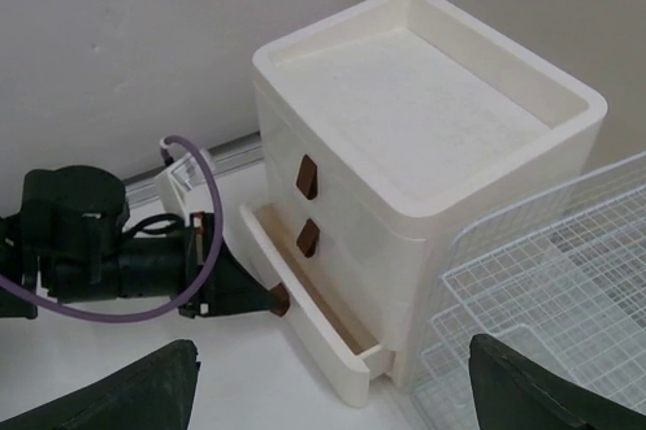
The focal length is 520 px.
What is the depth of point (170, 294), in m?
0.46
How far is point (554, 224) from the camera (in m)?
0.41
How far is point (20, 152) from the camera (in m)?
0.71
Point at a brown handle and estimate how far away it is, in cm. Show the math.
Location: (306, 181)
Opposite edges: (307, 155), (307, 198)
Size in pixels = 198 - 155 = 43 px
Real size ≈ 3.7 cm
Depth = focal length · real size / size in pixels = 520 · 3.7 / 43 = 44.7 cm
